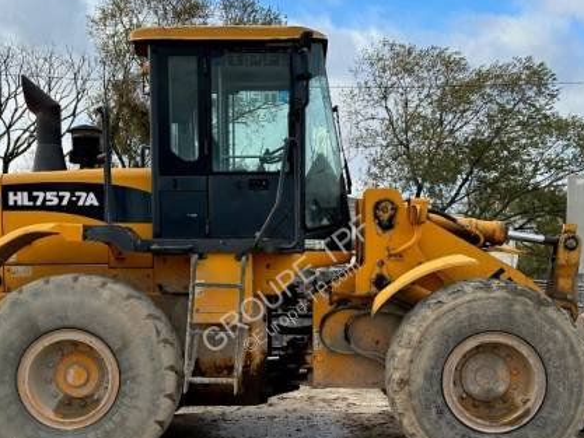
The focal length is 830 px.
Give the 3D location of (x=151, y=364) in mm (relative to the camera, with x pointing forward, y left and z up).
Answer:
(5365, 920, -956)

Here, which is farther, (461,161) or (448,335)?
(461,161)

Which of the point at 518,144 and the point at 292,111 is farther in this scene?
the point at 518,144

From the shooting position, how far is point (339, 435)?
6.91 meters

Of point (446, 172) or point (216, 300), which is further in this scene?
point (446, 172)

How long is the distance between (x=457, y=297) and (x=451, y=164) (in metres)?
20.4

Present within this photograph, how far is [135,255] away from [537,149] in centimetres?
2159

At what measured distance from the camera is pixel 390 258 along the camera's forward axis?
5731 millimetres

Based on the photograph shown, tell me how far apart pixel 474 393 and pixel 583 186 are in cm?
1303

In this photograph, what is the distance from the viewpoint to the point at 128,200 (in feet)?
19.6

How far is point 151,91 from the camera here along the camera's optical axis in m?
5.81

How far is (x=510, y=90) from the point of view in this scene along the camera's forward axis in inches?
1018

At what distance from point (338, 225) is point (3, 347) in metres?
2.50

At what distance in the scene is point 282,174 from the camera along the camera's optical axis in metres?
5.79

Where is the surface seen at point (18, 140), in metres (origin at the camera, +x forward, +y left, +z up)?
(28.58, 9.36, 2.67)

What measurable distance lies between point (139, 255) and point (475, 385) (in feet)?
8.56

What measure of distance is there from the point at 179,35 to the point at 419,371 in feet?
9.16

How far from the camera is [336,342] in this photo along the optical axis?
5771mm

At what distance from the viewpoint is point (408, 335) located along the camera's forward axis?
537 cm

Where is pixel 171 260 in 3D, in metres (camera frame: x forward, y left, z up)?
(6.08, 0.89, -0.31)

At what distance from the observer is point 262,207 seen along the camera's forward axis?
19.0 ft
